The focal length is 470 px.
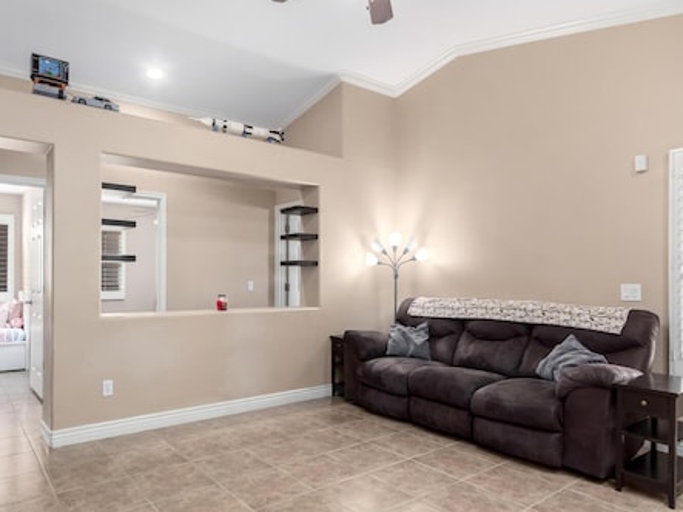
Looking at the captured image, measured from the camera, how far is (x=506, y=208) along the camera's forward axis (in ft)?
15.6

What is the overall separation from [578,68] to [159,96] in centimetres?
406

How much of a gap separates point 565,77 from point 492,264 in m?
1.74

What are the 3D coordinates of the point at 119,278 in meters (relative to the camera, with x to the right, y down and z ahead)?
(-3.32, 0.34, 6.75)

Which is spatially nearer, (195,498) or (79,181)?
(195,498)

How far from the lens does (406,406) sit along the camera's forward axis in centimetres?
415

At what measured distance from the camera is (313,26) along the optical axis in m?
4.44

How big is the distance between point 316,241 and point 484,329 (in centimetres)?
189

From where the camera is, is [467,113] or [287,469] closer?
[287,469]

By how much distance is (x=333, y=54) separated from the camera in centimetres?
489

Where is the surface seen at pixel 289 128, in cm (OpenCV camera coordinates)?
(-70, -163, 613)

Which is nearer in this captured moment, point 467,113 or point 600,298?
point 600,298

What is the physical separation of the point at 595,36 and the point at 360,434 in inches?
149

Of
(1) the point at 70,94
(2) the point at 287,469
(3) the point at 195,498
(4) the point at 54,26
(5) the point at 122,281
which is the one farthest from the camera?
(5) the point at 122,281

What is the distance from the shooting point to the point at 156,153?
153 inches

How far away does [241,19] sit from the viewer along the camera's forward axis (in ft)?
13.8

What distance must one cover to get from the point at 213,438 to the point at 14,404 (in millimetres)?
2474

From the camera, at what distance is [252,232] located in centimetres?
619

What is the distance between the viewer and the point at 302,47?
472 cm

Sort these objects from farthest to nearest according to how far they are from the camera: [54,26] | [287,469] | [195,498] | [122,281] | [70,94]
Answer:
[122,281] → [70,94] → [54,26] → [287,469] → [195,498]

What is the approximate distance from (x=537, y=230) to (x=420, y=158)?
160cm

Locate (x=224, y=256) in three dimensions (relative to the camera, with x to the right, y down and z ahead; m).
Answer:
(-1.51, 0.01, 5.94)

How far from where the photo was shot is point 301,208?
5151 mm
